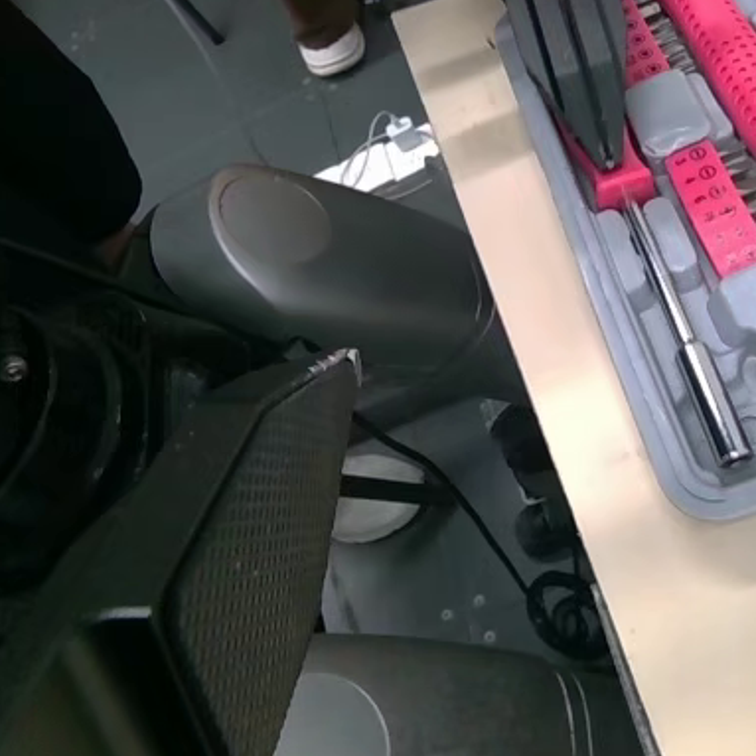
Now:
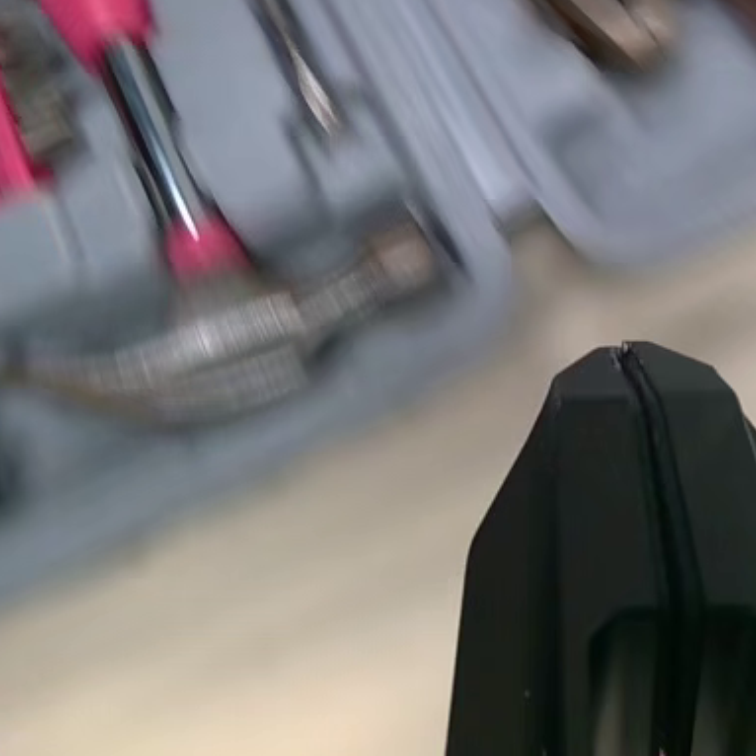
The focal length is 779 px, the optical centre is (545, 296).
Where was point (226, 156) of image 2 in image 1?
out of view
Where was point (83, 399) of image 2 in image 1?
out of view
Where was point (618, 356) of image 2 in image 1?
out of view
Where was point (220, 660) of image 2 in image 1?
out of view
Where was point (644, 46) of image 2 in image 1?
out of view
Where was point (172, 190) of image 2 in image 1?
out of view
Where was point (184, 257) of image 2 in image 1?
out of view
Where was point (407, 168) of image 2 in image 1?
out of view
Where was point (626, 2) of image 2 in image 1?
out of view
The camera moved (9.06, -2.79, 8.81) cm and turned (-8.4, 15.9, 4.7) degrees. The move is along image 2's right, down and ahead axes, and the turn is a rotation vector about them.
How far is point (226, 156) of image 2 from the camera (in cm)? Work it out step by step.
Match in image 1: out of view, so can't triangulate
Estimated depth ≈ 13.6 cm
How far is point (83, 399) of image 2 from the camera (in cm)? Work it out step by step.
Match in image 1: out of view, so can't triangulate
Estimated depth ≈ 12.6 cm
